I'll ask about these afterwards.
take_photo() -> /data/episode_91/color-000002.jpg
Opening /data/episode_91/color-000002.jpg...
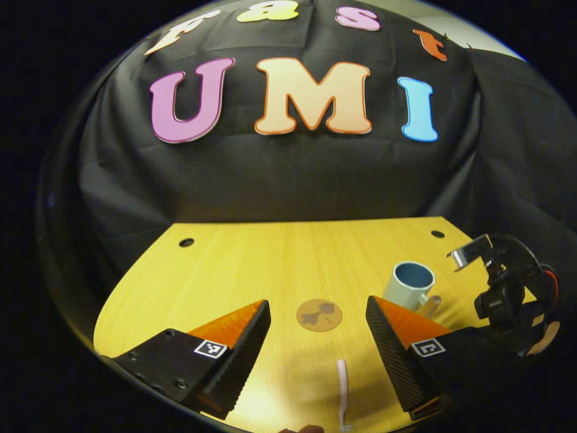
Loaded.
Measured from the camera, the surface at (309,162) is 57.9 cm away.
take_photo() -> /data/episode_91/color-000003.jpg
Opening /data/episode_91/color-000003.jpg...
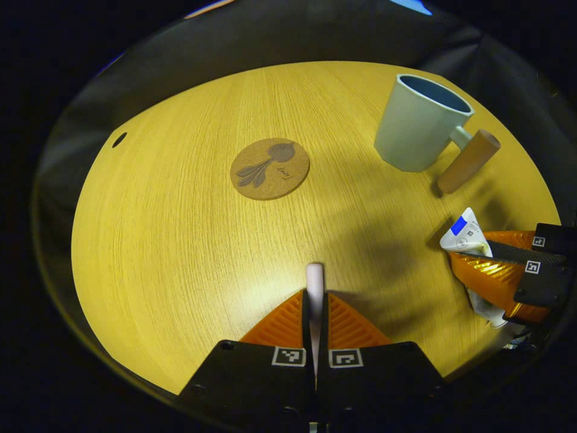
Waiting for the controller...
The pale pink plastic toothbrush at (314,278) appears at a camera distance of 13.8 cm.
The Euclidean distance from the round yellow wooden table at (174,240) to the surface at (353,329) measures 18.5 cm.
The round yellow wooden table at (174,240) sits 17.7 cm from the camera.
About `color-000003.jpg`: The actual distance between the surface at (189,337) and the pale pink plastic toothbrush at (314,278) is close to 15.2 cm.
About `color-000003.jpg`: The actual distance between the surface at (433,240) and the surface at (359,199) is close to 8.5 cm.
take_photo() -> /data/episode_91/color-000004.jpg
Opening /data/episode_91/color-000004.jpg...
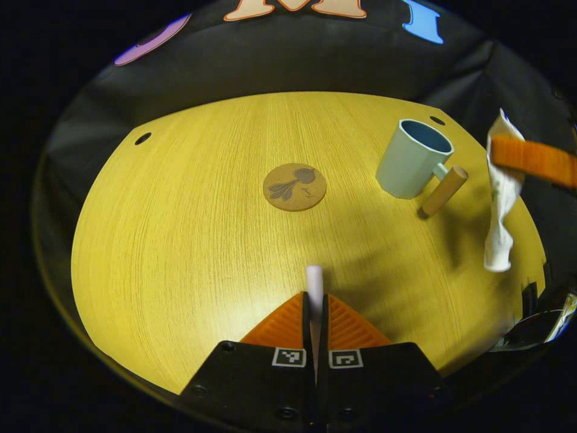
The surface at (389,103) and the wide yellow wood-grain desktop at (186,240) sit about 60.4 cm from each other.
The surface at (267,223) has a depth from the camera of 21.9 cm.
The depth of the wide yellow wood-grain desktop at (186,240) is 21.1 cm.
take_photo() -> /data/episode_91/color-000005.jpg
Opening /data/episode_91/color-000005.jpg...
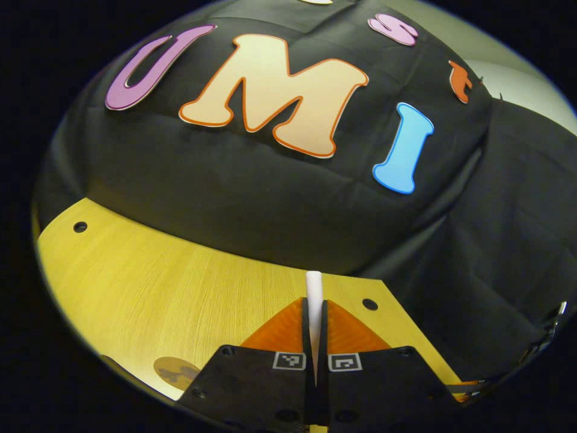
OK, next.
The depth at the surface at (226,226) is 51.7 cm.
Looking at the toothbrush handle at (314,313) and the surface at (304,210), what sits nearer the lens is the toothbrush handle at (314,313).
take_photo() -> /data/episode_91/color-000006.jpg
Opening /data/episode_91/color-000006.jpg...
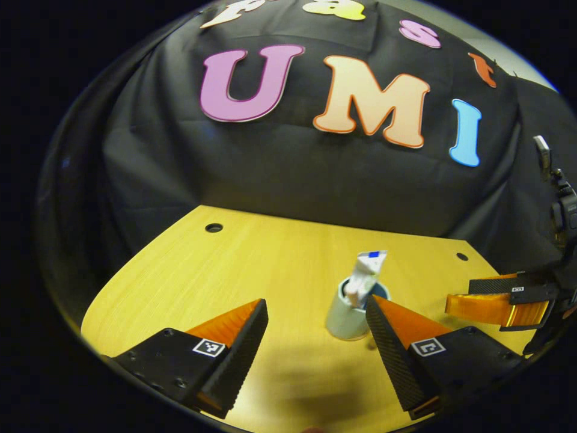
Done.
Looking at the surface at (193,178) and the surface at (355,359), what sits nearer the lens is the surface at (355,359).
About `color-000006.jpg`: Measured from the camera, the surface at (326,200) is 63.7 cm away.
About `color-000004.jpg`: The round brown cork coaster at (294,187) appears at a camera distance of 24.0 cm.
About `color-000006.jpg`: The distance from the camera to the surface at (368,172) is 56.0 cm.
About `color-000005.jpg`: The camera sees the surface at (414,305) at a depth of 60.4 cm.
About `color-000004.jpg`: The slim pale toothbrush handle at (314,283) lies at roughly 13.7 cm from the camera.
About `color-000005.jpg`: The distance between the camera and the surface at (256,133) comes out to 40.0 cm.
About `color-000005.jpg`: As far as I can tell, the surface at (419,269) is 65.1 cm from the camera.
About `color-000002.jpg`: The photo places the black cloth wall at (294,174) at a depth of 60.1 cm.
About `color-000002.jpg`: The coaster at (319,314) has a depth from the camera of 30.5 cm.
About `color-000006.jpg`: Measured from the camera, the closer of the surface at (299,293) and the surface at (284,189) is the surface at (299,293).
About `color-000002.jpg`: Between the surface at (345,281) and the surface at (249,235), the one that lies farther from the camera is the surface at (249,235).
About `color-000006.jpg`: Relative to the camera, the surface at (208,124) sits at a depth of 52.5 cm.
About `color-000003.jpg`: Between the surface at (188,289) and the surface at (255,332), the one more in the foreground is the surface at (255,332).
